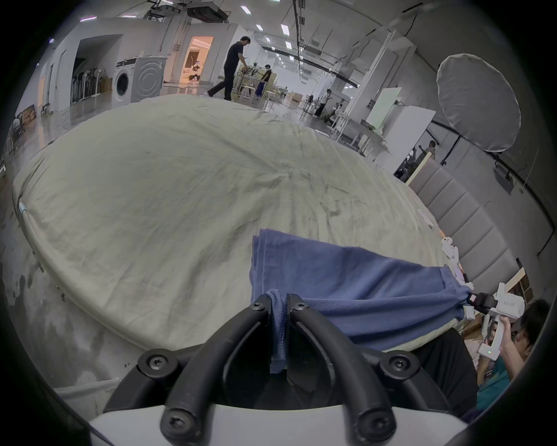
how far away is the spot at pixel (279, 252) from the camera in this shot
Approx. 18.8 centimetres
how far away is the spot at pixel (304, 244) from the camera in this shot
Approx. 20.2 centimetres
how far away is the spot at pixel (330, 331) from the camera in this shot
Approx. 6.3 centimetres
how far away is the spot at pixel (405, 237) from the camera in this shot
Approx. 39.7 centimetres
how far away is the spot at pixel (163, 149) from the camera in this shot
Approx. 25.6 centimetres
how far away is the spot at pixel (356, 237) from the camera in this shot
Approx. 28.7 centimetres
